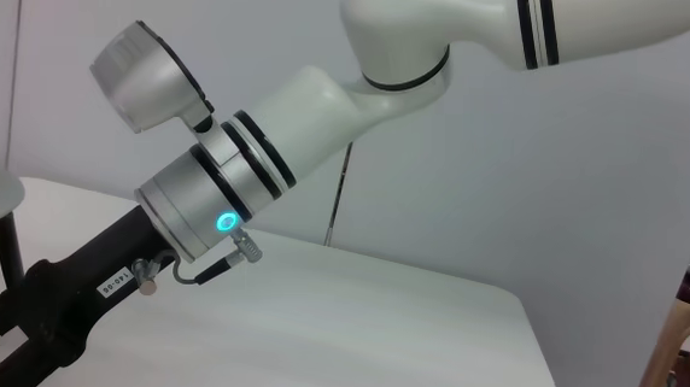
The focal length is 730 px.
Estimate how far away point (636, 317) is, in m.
0.821
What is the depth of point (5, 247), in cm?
46.9
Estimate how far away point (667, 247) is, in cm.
79.4
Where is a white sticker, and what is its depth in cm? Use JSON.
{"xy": [123, 276], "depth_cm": 41.9}
